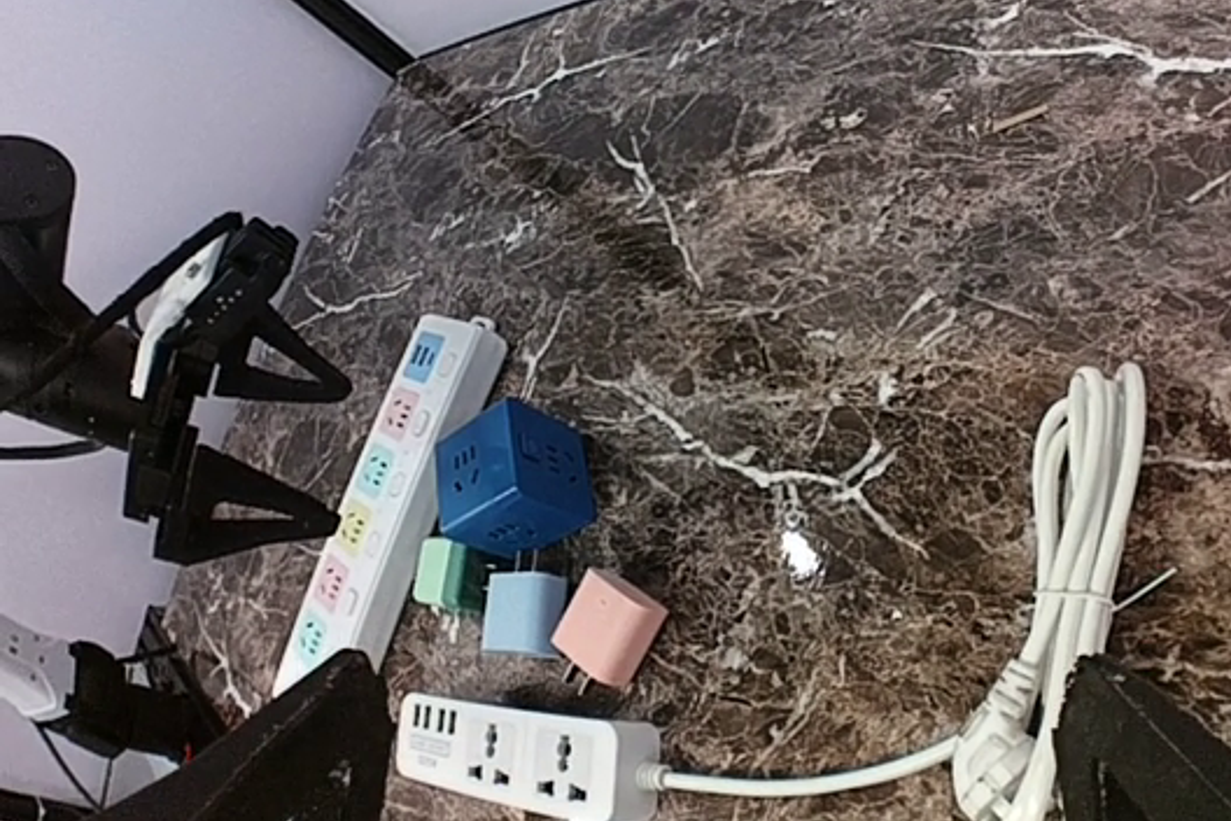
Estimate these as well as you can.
Ranking the objects by how close they appear to the image's bottom edge, closest first, does the long power strip at (453, 360) rank above the pink adapter?
No.
Does the long power strip at (453, 360) fall short of being as far from the camera as the small white socket strip at (567, 768)?
No.
If the picture were mirrored top-to-bottom, would the dark blue plug block at (509, 472) then sit nearer the top edge than the small white socket strip at (567, 768)?
No.
